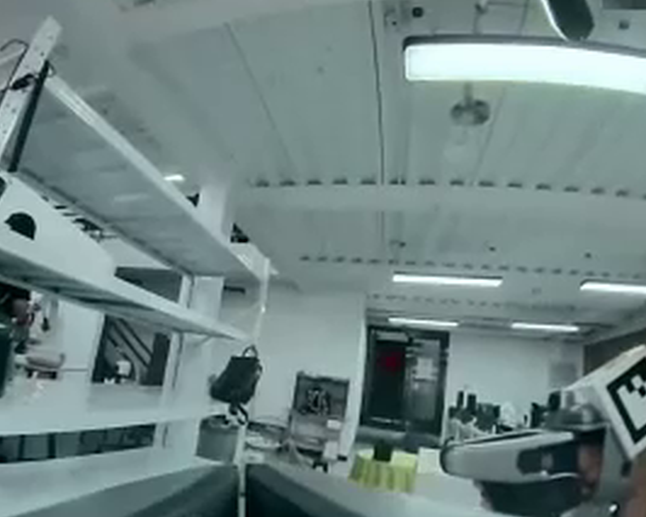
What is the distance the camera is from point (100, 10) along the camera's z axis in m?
1.405

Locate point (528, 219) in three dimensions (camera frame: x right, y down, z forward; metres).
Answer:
(1.979, -0.376, 3.473)

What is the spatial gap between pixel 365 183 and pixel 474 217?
46.23 inches

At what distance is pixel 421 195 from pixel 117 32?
2.484 meters

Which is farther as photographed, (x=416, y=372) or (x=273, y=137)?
(x=416, y=372)

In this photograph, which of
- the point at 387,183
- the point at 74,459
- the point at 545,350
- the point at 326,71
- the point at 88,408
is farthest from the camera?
the point at 545,350

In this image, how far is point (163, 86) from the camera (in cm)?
199.6

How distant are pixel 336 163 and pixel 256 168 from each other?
0.686m

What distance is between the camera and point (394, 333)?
650.0 cm

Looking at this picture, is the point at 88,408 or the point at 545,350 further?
the point at 545,350

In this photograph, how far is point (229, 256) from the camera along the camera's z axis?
1955 millimetres

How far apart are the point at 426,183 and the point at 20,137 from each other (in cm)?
292.4

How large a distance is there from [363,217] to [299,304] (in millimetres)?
2499

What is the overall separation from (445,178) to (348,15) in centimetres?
164.0

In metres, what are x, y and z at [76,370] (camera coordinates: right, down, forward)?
(-2.693, 1.261, 3.345)

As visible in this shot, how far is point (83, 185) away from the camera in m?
1.270

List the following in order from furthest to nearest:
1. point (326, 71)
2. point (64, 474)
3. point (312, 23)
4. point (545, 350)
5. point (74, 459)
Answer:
point (545, 350) → point (326, 71) → point (312, 23) → point (74, 459) → point (64, 474)

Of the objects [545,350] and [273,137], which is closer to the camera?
[273,137]

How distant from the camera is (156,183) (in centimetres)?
120.6

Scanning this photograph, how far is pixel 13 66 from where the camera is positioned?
0.643m

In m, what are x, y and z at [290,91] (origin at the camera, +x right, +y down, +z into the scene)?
(-0.174, -1.050, 2.199)

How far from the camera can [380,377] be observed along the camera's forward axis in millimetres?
6292

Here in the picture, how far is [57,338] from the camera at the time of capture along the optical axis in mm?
3470
